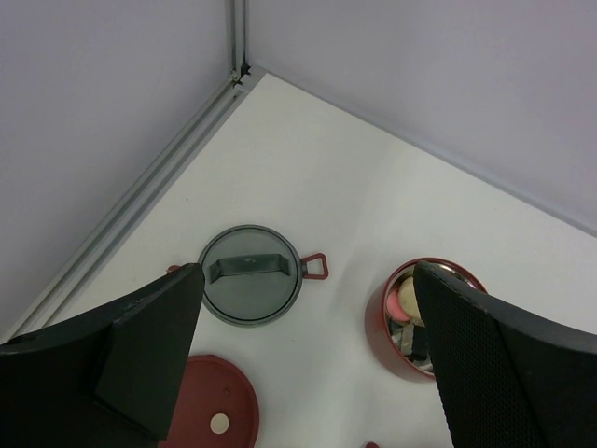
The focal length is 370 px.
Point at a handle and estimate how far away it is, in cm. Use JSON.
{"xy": [320, 256], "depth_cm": 52.8}
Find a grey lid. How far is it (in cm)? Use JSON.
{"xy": [252, 266], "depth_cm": 46.6}
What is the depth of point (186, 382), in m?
0.435
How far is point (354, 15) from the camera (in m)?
0.525
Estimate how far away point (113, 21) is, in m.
0.396
